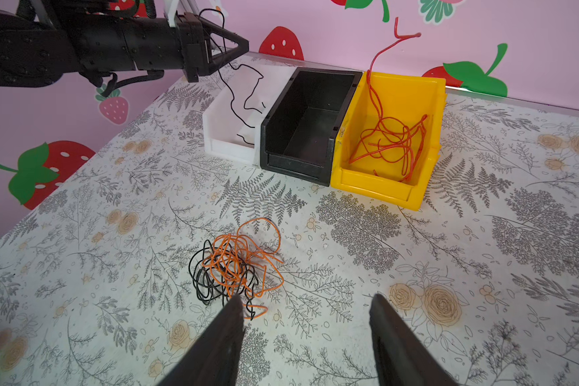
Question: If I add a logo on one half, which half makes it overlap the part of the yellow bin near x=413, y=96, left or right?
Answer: right

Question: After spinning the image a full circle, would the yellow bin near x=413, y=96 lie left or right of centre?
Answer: right

